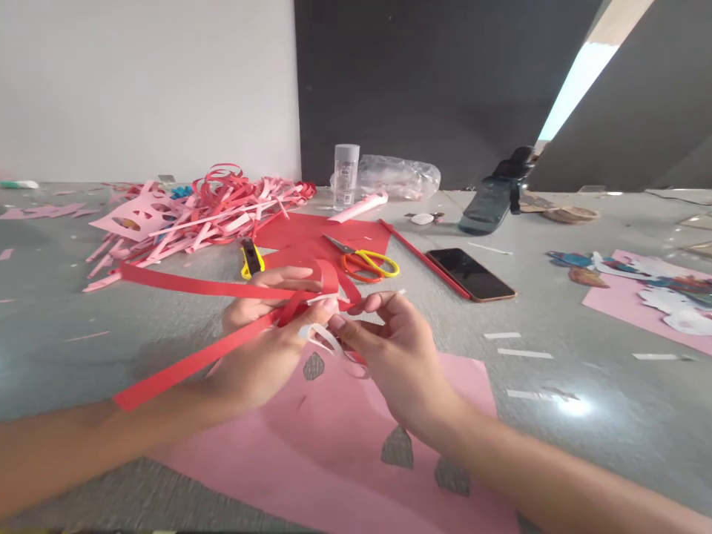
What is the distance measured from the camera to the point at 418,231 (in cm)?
57.9

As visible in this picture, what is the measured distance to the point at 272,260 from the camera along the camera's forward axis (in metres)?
0.447

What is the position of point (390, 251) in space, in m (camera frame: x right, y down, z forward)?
(0.070, -0.044, 0.494)

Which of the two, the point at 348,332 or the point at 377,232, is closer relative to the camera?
the point at 348,332

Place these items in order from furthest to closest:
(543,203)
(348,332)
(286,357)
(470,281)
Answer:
(543,203) → (470,281) → (348,332) → (286,357)

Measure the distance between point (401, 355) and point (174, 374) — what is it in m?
0.153

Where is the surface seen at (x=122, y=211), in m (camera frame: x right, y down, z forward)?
(-0.513, -0.163, 0.468)

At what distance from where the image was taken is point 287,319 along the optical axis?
0.659 ft

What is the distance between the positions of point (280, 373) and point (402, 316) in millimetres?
118

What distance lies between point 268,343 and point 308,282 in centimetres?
7.4

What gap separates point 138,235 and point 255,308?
47.7 cm

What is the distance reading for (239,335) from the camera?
16.7 cm

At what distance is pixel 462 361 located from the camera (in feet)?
0.957

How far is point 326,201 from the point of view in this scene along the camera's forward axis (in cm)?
70.8

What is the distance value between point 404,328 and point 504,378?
0.177 m

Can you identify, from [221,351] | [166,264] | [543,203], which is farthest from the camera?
[543,203]

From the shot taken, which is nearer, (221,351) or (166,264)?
(221,351)

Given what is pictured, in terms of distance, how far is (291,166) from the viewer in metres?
0.799

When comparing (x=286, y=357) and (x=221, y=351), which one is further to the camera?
(x=286, y=357)

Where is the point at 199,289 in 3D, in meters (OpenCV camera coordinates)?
(-0.121, 0.023, 0.170)

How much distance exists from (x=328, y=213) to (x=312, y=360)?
529 millimetres

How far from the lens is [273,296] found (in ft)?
0.624

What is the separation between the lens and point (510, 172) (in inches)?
18.65
